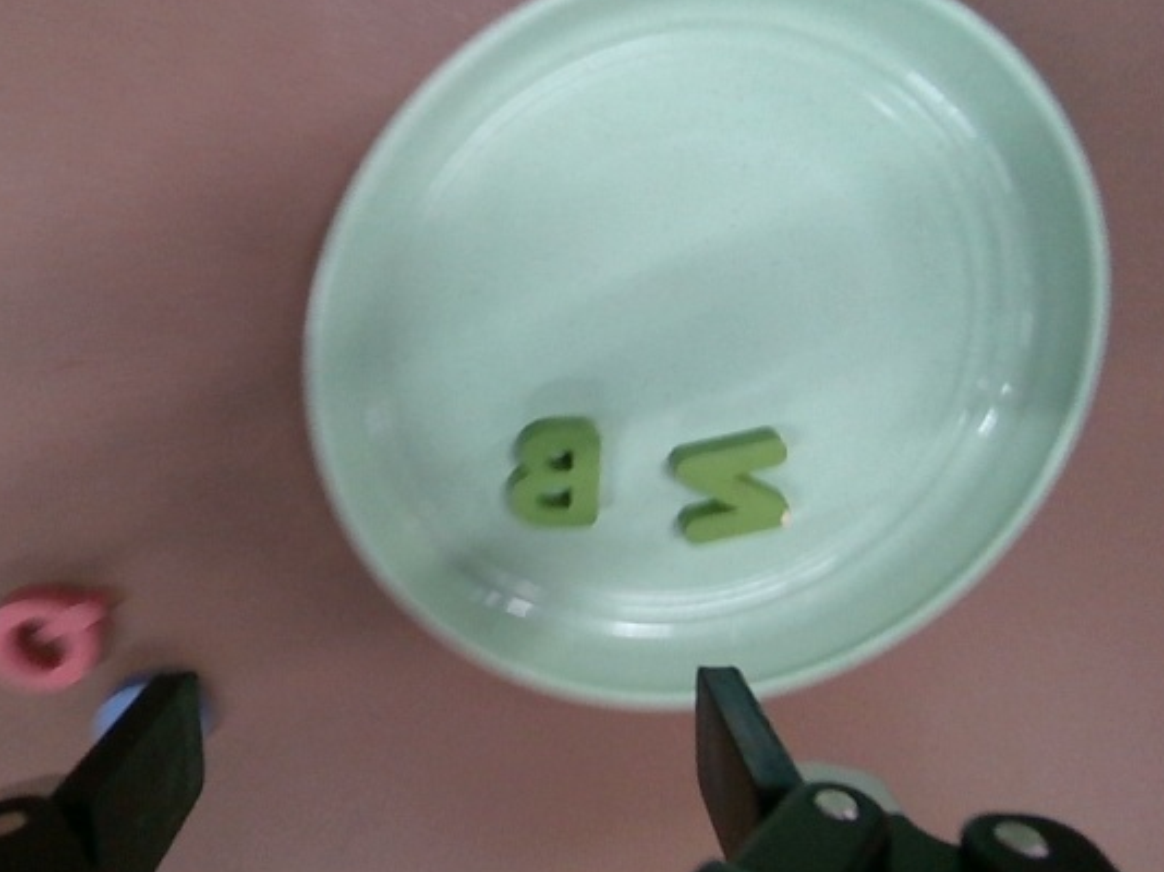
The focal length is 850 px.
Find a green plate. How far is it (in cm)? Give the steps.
Pixel: (458, 243)
Endpoints: (328, 488), (1086, 163)
Apparent size = sqrt((1086 - 328)^2 + (488 - 163)^2) = 825 px
True size ≈ 19.7 cm
Distance = focal length * true size / apparent size = 850 * 19.7 / 825 = 20.3 cm
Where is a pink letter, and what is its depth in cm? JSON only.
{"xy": [44, 639], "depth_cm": 25.9}
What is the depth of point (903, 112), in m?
0.207
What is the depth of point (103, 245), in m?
0.219
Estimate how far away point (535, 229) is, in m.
0.218
